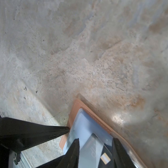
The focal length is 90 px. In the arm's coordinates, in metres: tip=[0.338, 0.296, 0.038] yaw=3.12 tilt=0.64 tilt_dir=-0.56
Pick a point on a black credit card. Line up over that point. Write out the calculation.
Black credit card: at (109, 151)
Spot straight below the gripper: (105, 132)
Offset right in the picture ≈ 0.006 m
Offset up in the picture ≈ -0.018 m
Picture right, in the arm's axes = (cos(yaw), sin(yaw)) = (cos(3.12), sin(3.12)) = (-1.000, 0.022)
Picture up, in the arm's axes = (-sin(yaw), cos(yaw)) = (-0.022, -1.000)
Move = offset right × picture right + offset up × picture up = 0.006 × (-1.000, 0.022) + (-0.018) × (-0.022, -1.000) = (-0.006, 0.018) m
New position = tip + move = (0.338, 0.296) + (-0.006, 0.018) = (0.332, 0.314) m
Distance to move = √((-0.006)² + 0.018²) = 0.019 m
Lined up before the move (within 0.02 m)? 0.019 < 0.02, so yes
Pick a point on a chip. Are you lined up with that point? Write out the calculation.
Chip: at (105, 159)
Spot straight below the gripper: (105, 132)
Offset right in the picture ≈ 0.002 m
Offset up in the picture ≈ -0.029 m
Picture right, in the arm's axes = (cos(yaw), sin(yaw)) = (cos(3.12), sin(3.12)) = (-1.000, 0.022)
Picture up, in the arm's axes = (-sin(yaw), cos(yaw)) = (-0.022, -1.000)
Move = offset right × picture right + offset up × picture up = 0.002 × (-1.000, 0.022) + (-0.029) × (-0.022, -1.000) = (-0.001, 0.029) m
New position = tip + move = (0.338, 0.296) + (-0.001, 0.029) = (0.337, 0.325) m
Distance to move = √((-0.001)² + 0.029²) = 0.029 m
Lined up (within 0.02 m)? 0.029 ≥ 0.02, so no
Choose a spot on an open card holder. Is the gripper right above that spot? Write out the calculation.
Open card holder: at (76, 106)
Spot straight below the gripper: (105, 132)
Offset right in the picture ≈ -0.049 m
Offset up in the picture ≈ 0.020 m
Picture right, in the arm's axes = (cos(yaw), sin(yaw)) = (cos(3.12), sin(3.12)) = (-1.000, 0.022)
Picture up, in the arm's axes = (-sin(yaw), cos(yaw)) = (-0.022, -1.000)
Move = offset right × picture right + offset up × picture up = -0.049 × (-1.000, 0.022) + 0.020 × (-0.022, -1.000) = (0.049, -0.021) m
New position = tip + move = (0.338, 0.296) + (0.049, -0.021) = (0.387, 0.275) m
Distance to move = √(0.049² + (-0.021)²) = 0.053 m
Lined up (within 0.02 m)? 0.053 ≥ 0.02, so no
